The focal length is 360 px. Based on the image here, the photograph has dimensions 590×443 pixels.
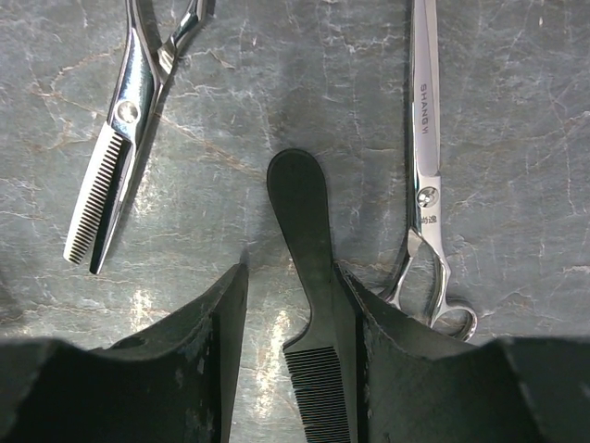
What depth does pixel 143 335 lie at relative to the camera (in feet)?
0.263

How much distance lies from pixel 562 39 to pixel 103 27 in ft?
0.481

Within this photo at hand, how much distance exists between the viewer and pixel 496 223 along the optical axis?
145mm

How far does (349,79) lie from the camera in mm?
120

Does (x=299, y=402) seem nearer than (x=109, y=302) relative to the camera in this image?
No

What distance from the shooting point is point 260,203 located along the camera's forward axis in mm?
139

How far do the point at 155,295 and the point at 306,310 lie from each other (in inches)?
2.63

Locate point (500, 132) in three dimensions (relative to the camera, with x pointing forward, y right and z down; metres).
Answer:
(0.129, 0.074, -0.032)

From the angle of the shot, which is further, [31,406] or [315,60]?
[315,60]

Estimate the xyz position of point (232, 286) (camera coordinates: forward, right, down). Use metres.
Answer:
(0.116, -0.020, 0.021)

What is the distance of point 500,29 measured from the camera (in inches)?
4.51

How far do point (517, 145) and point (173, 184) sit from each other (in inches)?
5.02

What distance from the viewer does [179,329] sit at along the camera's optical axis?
8.4cm

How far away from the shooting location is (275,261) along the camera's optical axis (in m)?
0.151

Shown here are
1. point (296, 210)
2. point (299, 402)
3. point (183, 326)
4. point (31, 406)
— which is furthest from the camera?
point (299, 402)

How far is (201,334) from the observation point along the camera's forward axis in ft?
0.262

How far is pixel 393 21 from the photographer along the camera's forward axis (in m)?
0.113

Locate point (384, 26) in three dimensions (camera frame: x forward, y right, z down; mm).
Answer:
(114, 28, -62)

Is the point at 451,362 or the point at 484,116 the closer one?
the point at 451,362

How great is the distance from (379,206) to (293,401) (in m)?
0.116

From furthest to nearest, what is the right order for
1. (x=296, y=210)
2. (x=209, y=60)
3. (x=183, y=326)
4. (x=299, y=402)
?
(x=299, y=402) → (x=296, y=210) → (x=209, y=60) → (x=183, y=326)

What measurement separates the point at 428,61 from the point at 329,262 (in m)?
0.082

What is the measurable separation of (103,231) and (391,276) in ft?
0.389
